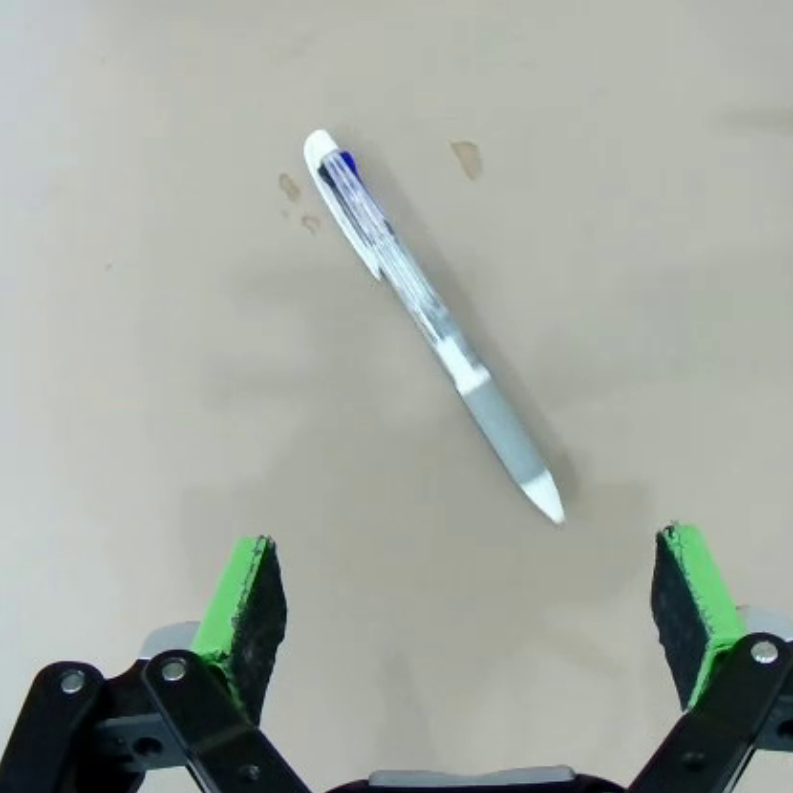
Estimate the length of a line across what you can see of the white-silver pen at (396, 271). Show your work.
Physical span ≈ 14.0 cm
Opposite edges: (310, 136), (557, 522)
Span in the image = √((557 - 310)² + (522 - 136)²) = 458 px
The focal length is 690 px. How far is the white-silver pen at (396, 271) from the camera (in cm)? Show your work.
Distance from the camera = focal length · physical span / span in the image = 690 · 14.0 / 458 = 21.1 cm
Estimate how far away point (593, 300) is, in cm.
20.5
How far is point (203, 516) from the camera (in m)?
0.220
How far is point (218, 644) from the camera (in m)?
0.101
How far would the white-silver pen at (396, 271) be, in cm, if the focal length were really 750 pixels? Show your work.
Distance from the camera = focal length · physical span / span in the image = 750 · 14.0 / 458 = 22.9 cm
